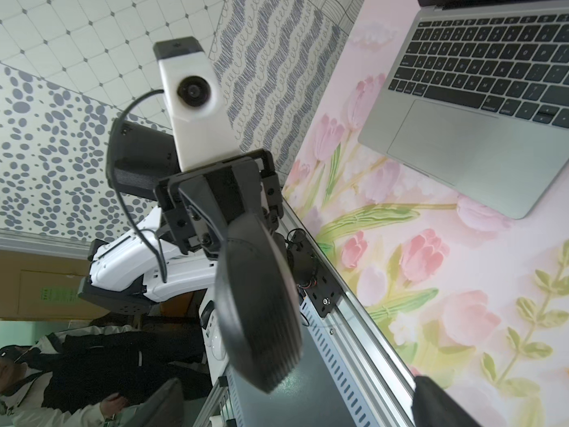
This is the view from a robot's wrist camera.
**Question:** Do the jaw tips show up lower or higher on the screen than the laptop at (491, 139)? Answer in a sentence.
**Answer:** In the photo, the jaw tips appear lower than the laptop at (491, 139).

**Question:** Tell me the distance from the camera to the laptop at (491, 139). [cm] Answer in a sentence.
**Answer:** The laptop lies at roughly 33cm from the camera.

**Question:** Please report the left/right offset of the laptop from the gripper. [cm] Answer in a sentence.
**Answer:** For the fingers to line up with the laptop, the hand should shift 23cm to the right.

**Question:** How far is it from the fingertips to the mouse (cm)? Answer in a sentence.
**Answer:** Distance from the claw tips to the mouse is estimated at 3cm.

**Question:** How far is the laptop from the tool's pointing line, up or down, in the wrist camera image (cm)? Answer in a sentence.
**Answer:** In the end effector's frame, the laptop's up/down displacement from the approach line is 4cm up.

